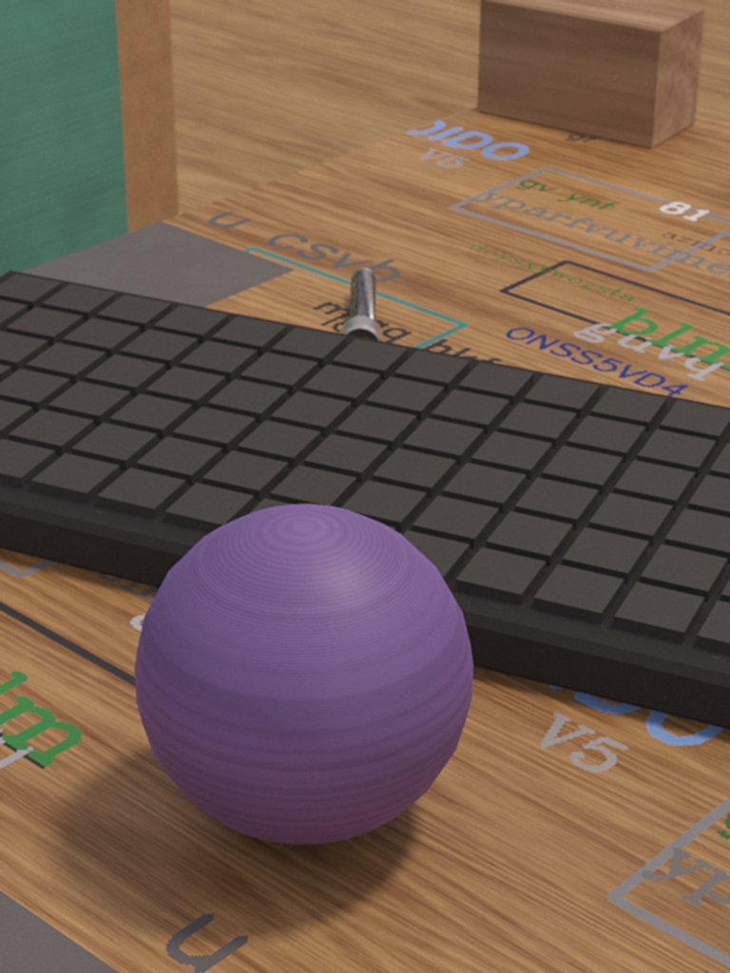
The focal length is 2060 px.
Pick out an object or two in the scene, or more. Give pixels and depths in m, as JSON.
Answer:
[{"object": "ball", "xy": [303, 674], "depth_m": 0.374}, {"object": "block", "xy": [592, 66], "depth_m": 0.780}]

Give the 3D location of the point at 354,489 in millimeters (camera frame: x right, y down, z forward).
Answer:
(-3, 1, 514)

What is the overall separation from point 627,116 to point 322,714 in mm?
457

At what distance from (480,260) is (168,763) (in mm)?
326

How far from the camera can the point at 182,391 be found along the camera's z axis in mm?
557

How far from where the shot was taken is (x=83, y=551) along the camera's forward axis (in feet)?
1.648

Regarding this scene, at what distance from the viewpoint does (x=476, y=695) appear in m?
0.460

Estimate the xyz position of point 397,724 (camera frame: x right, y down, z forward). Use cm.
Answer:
(0.6, 4.4, 38.0)

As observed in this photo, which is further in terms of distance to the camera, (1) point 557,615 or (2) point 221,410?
(2) point 221,410

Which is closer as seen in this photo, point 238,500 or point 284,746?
point 284,746

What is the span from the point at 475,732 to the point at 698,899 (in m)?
0.069

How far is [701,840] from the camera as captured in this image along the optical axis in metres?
0.415

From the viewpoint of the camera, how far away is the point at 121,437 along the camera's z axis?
0.533 meters

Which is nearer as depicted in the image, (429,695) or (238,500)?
(429,695)

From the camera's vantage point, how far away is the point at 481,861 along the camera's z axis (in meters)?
0.409

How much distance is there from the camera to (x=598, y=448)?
0.529m

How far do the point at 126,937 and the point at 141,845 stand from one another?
0.028m

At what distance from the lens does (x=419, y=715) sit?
38.3 centimetres
